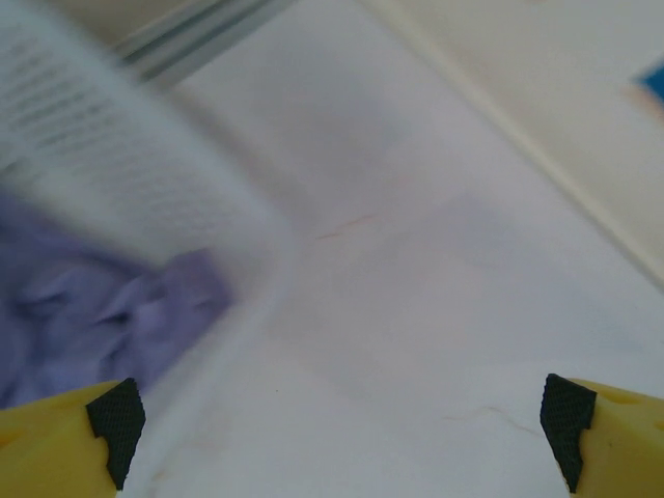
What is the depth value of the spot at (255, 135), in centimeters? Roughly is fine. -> 37
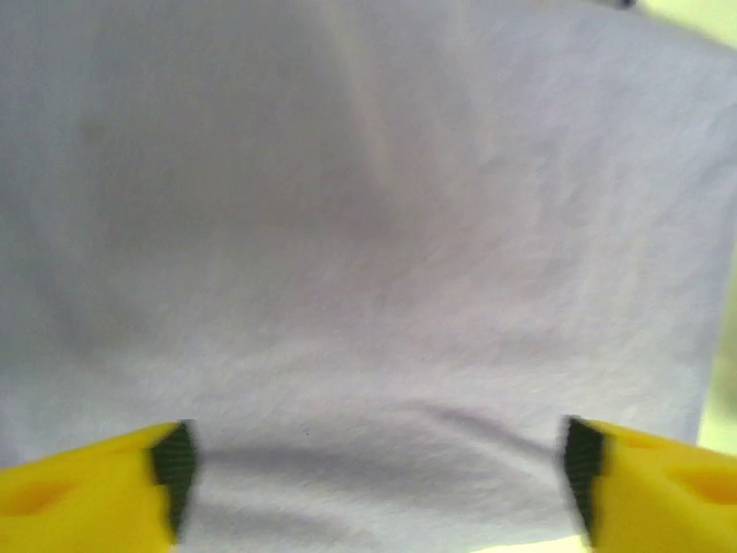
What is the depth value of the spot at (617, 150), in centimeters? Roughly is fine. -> 21
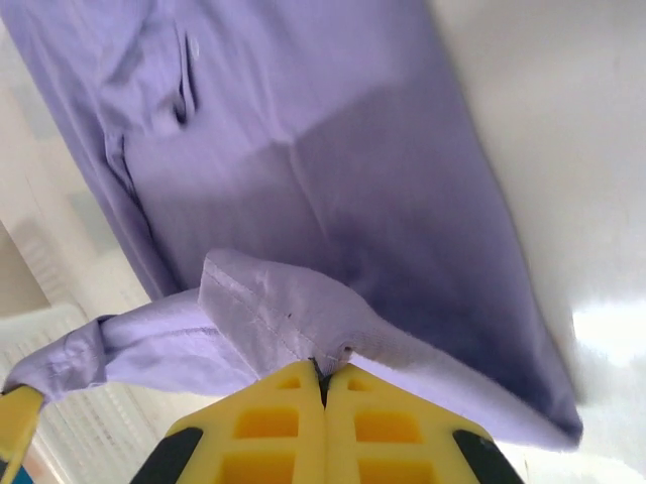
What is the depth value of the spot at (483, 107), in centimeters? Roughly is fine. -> 14
